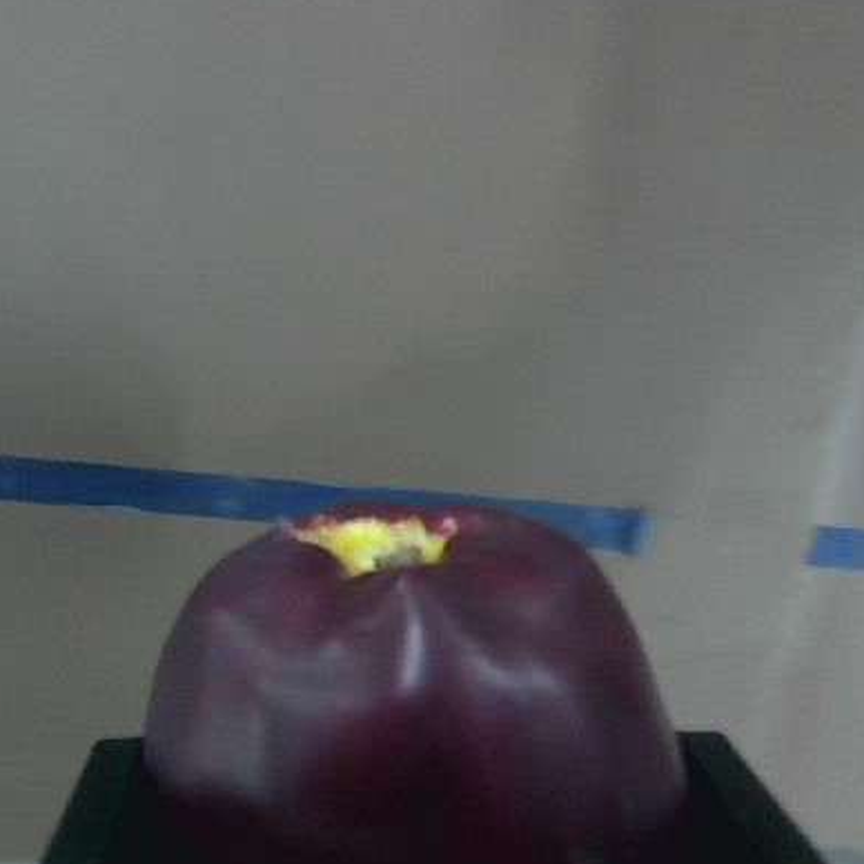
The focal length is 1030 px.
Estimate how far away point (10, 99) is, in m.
0.192
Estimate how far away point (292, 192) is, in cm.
20.0
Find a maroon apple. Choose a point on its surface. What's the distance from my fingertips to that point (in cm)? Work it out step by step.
Where the fingertips would meet: at (404, 772), depth: about 16.0 cm
Maroon apple: at (410, 731), depth: about 14.3 cm
Forward = object depth - fingertip depth = 14.3 - 16.0 = -1.7 cm
Right of the fingertips: about 0.0 cm
Down from the fingertips: about -1.2 cm
Distance = sqrt(forward^2 + right^2 + down^2) = sqrt((-1.7)^2 + 0.0^2 + (-1.2)^2) = 2.1 cm
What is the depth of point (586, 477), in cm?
21.6
